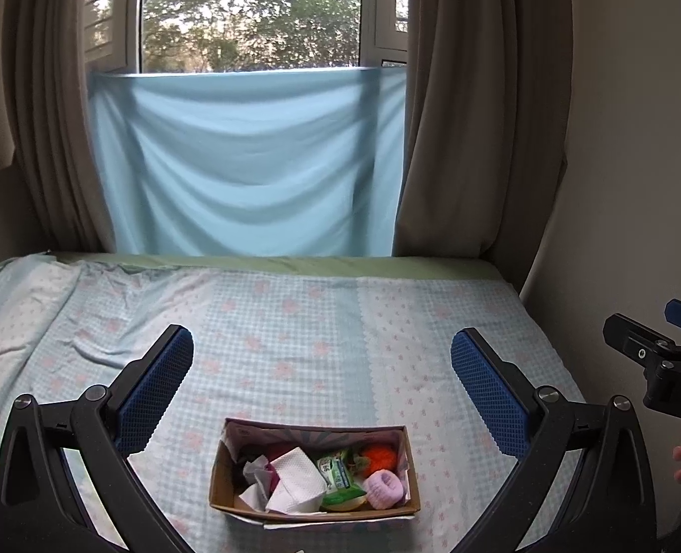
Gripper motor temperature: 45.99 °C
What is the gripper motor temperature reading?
The gripper motor temperature is 45.99 °C.

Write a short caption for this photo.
A robot gripper is held over a bed with an open box of small items on it, in front of a partly covered window.

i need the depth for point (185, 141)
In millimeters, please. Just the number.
952

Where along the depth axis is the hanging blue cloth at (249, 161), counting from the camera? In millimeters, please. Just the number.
1025

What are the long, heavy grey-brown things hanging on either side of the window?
They are curtains.

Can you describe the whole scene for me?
A bed with a patterned, pale blue and white sheet stands by a window, with an open box of assorted small items near the front. A light blue cloth covers the lower part of the window, and heavy grey-brown curtains hang on both sides. Two black gripper fingers with blue pads reach in from the left and right.

